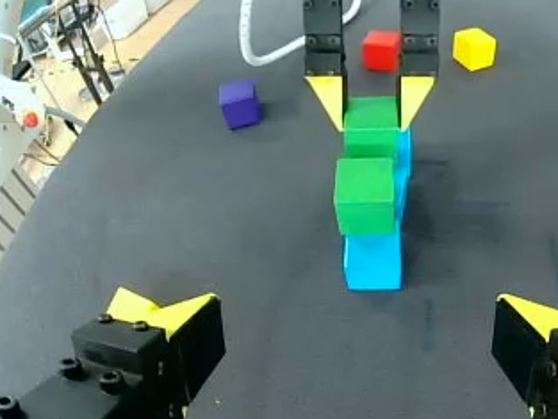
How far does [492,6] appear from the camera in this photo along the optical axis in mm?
386

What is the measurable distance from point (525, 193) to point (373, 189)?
0.13m

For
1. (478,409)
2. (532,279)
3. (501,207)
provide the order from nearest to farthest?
(478,409)
(532,279)
(501,207)

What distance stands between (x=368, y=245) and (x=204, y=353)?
0.381ft

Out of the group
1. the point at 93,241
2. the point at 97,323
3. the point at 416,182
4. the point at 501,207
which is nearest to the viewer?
the point at 97,323

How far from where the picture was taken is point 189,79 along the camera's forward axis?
408 millimetres

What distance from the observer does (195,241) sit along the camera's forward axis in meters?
0.26

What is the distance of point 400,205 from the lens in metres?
0.21

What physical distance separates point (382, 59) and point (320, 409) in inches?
11.79

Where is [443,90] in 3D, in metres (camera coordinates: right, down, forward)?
(0.145, -0.107, 0.303)

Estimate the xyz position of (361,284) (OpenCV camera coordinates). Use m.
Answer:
(0.045, 0.043, 0.206)

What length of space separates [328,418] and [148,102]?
36.0cm

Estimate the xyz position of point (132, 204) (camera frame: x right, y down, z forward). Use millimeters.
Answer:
(-125, -2, 303)

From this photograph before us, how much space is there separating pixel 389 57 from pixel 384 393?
287mm

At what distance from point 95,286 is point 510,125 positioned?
35.2 cm

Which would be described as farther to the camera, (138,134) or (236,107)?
(138,134)

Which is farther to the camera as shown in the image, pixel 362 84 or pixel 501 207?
pixel 362 84

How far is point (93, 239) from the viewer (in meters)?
0.29

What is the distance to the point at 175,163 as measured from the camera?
321 mm

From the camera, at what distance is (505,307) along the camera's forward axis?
0.09m

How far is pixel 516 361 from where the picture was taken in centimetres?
7.6

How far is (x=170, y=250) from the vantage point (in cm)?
26.5

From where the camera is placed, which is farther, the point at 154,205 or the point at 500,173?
the point at 154,205
